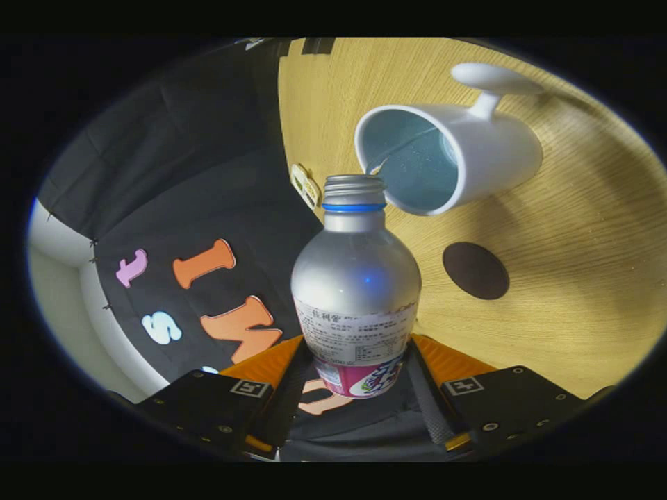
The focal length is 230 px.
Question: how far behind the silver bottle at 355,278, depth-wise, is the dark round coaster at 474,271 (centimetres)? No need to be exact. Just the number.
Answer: 10

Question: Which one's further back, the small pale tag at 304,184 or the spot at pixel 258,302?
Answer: spot at pixel 258,302

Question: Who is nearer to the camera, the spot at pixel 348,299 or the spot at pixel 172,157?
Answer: spot at pixel 348,299

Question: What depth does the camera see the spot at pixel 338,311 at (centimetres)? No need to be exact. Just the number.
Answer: 9

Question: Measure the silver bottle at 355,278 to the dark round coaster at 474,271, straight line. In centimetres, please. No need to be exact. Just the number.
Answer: 17

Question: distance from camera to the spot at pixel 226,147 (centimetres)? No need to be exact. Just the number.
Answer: 69

